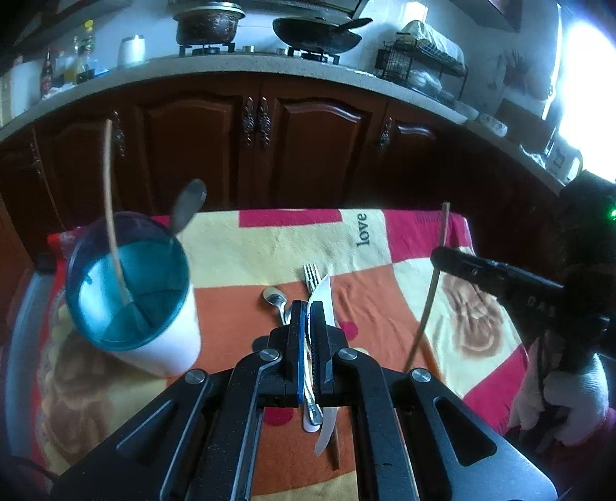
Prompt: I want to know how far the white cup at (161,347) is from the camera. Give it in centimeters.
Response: Roughly 15 cm.

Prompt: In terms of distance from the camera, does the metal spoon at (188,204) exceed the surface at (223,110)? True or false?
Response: false

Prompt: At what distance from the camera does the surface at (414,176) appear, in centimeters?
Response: Its depth is about 85 cm.

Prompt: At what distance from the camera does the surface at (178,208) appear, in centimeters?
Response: Estimated at 18 cm.

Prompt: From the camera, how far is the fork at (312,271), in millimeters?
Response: I'd say 344 mm.

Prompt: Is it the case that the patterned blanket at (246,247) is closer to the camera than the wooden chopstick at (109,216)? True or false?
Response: false

